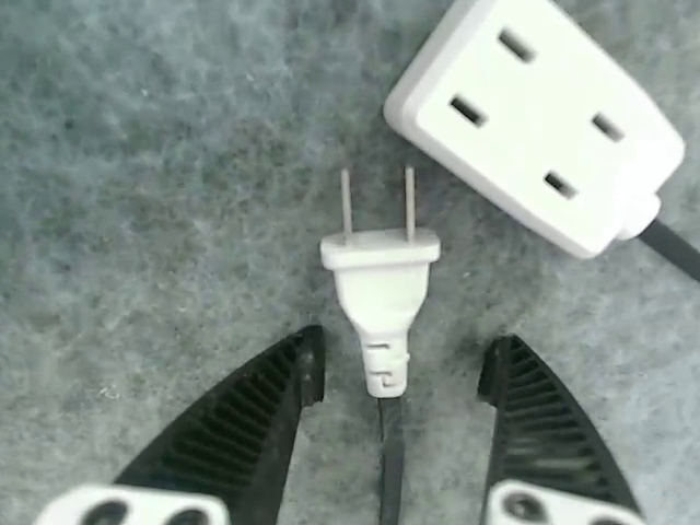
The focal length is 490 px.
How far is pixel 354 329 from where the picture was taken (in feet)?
0.38

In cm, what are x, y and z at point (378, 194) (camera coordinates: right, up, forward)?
(0.4, 1.5, 10.5)

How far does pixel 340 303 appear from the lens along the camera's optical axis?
0.10 m

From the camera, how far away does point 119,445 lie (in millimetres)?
123

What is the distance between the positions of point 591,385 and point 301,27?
0.11 m

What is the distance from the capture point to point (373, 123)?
3.91 inches

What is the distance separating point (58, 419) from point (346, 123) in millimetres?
97

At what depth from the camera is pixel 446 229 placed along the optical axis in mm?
110

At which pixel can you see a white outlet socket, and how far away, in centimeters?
(536, 121), 8.2 centimeters

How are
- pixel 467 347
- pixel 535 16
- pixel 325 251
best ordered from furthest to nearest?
1. pixel 467 347
2. pixel 325 251
3. pixel 535 16

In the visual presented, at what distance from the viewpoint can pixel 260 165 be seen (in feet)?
0.33

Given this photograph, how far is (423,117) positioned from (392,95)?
16mm

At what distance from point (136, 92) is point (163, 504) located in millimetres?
72

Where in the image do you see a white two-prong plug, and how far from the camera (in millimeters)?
(380,279), 99 millimeters

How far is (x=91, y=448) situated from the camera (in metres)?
0.12

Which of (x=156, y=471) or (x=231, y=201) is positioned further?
(x=231, y=201)

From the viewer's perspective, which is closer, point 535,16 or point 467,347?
point 535,16

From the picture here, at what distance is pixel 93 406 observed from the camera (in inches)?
4.63

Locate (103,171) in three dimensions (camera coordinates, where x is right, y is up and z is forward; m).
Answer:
(-0.051, 0.018, 0.098)
